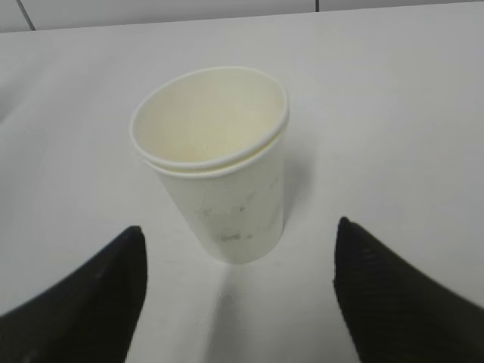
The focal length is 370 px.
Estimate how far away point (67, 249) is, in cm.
23.7
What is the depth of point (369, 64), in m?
0.334
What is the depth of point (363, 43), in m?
0.363
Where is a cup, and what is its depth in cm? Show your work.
Position in the image: (209, 128)
Edge pixels: (203, 245), (212, 68)
Apparent size = √((212 − 203)² + (245 − 68)²) = 177 px
True size ≈ 9.5 cm
Depth = focal length × true size ÷ apparent size = 370 × 9.5 ÷ 177 = 19.9 cm
